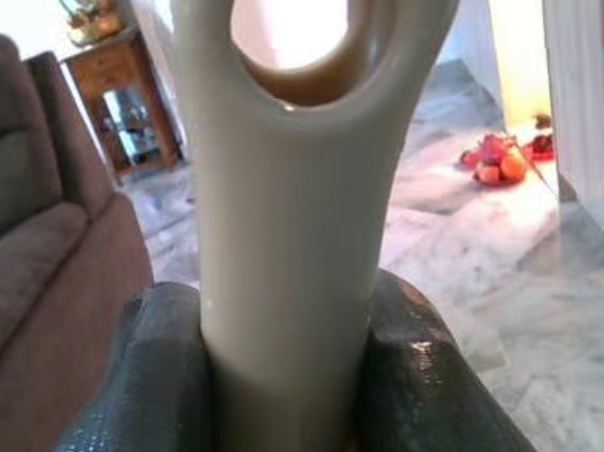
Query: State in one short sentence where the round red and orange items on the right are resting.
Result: The round red and orange items are on the marble-patterned floor, next to a white wall or pillar.
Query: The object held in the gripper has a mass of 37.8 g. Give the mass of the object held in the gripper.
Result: The held object has a mass of 37.8 g.
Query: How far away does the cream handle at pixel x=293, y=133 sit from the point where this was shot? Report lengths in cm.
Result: 6.0 cm.
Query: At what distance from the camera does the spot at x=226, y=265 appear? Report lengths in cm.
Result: 6.8 cm.
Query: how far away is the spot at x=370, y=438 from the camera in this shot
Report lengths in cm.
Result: 7.2 cm.
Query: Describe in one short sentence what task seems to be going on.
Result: A gripper is holding up a smooth object with a hole near its top in a home.
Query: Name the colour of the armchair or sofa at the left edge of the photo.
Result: Brownish mauve
